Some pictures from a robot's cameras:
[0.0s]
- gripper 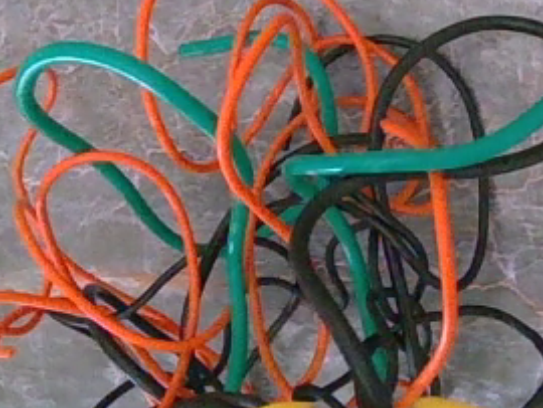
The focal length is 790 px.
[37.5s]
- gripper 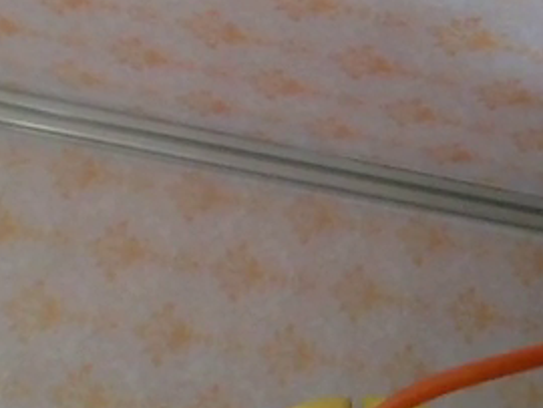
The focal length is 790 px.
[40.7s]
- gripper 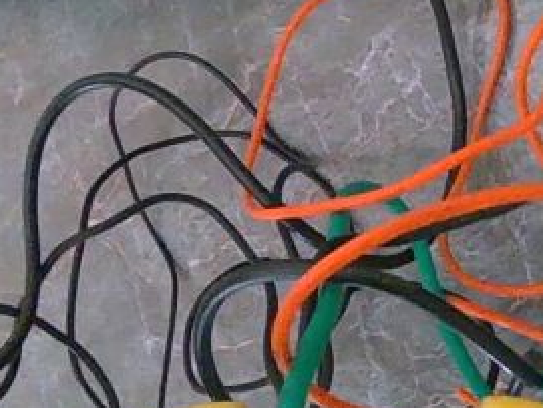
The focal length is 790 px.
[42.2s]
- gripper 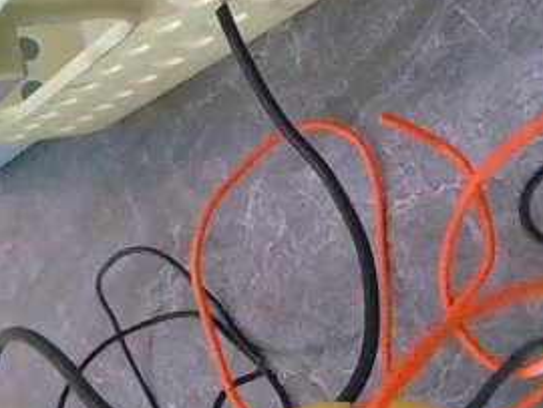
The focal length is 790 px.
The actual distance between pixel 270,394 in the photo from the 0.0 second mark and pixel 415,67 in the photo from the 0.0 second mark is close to 8.4 cm.
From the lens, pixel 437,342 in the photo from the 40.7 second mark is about 17.2 cm away.
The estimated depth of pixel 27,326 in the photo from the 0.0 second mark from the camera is 22.4 cm.
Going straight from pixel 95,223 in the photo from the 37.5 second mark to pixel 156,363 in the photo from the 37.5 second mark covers 14.8 cm.
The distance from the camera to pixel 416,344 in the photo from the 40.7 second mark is 17.6 cm.
